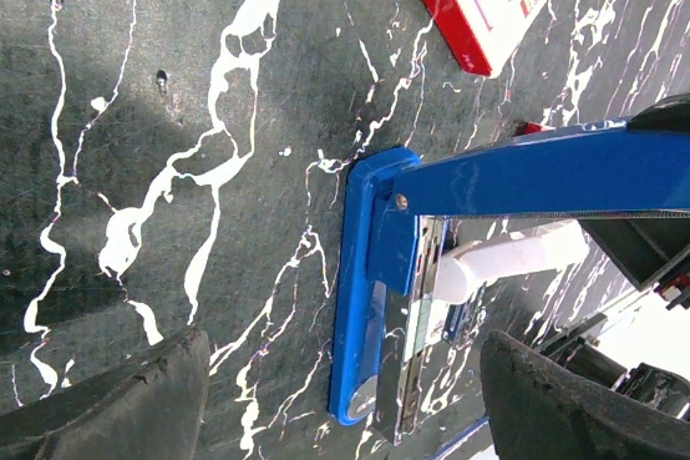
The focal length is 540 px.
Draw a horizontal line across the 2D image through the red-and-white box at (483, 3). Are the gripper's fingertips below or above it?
below
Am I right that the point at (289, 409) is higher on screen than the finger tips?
no
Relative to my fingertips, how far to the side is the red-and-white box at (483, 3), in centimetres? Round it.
5 cm to the right
